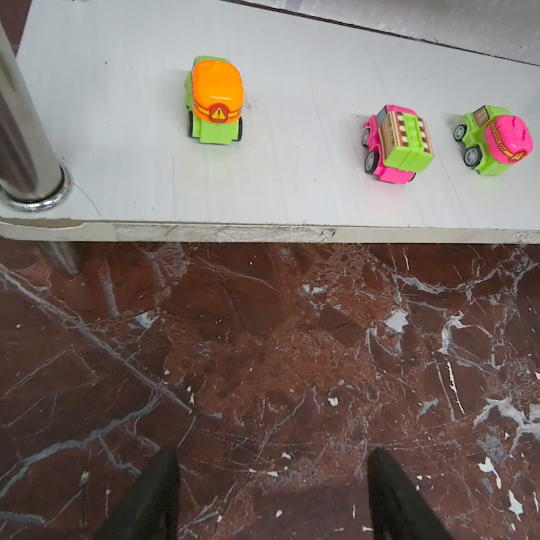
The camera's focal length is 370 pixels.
Please report the left/right offset of the orange-and-green toy car at column 213, row 83 from the gripper. Left 0.030 m.
Give the depth of the orange-and-green toy car at column 213, row 83 relative to the camera. 0.181 m.
